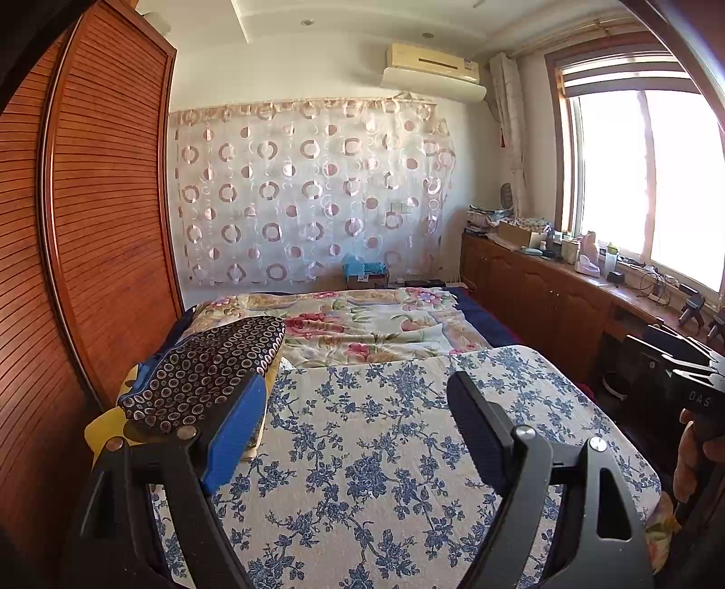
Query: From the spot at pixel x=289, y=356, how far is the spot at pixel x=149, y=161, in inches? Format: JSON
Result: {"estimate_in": 39.4}
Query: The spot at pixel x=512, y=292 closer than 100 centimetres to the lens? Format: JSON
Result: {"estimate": false}
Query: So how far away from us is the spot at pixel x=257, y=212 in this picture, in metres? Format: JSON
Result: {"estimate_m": 1.976}
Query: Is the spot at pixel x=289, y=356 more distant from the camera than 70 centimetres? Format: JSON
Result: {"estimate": true}
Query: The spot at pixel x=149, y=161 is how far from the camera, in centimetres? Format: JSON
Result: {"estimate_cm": 79.9}
